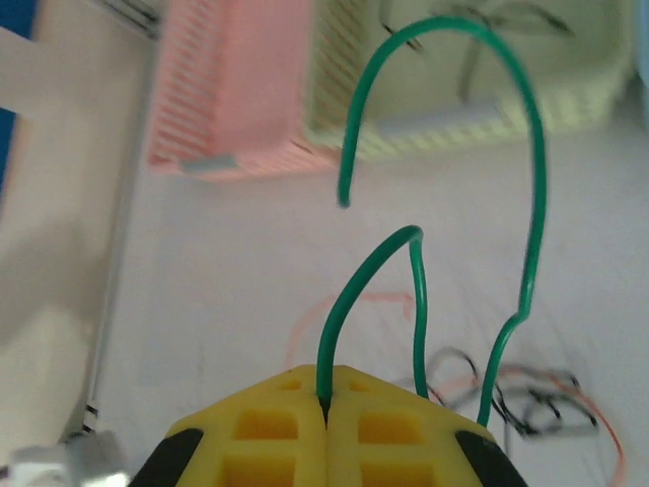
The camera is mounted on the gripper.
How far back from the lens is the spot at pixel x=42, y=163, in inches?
~23 inches
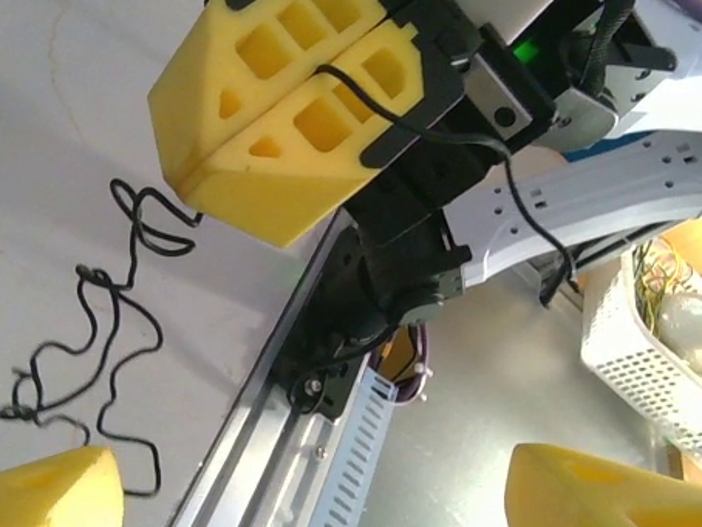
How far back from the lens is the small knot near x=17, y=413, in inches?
~14 inches
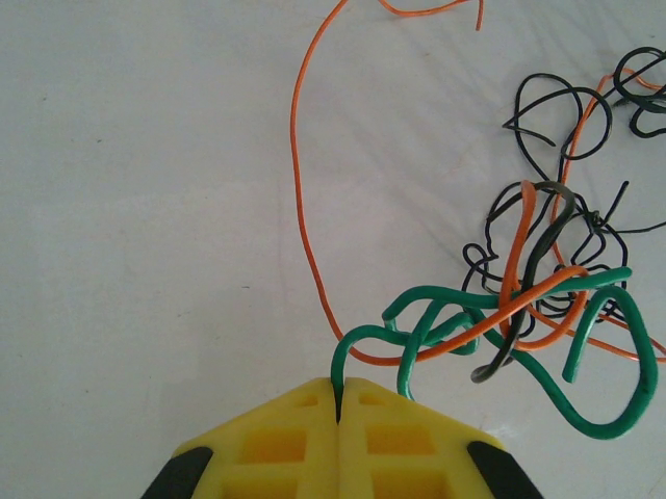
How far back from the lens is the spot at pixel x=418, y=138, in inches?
~7 inches
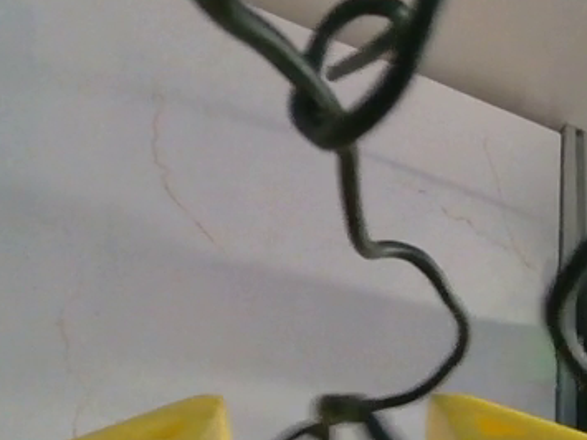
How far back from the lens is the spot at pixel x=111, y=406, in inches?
~12 inches
